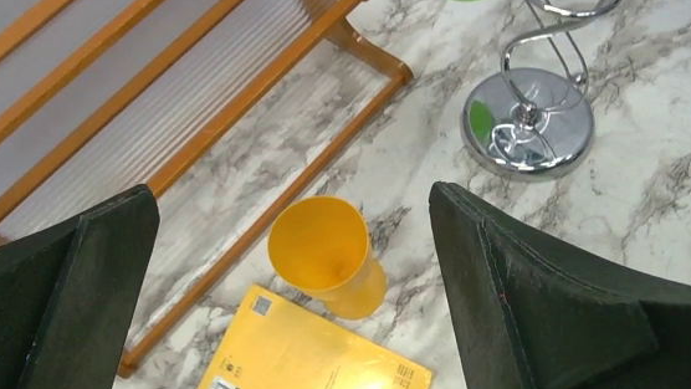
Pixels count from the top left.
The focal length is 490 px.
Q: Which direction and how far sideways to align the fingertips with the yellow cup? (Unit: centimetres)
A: 1.1 centimetres to the right
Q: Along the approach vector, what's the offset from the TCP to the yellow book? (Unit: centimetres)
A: approximately 5.3 centimetres
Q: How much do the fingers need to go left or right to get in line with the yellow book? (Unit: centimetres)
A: 2.5 centimetres to the left
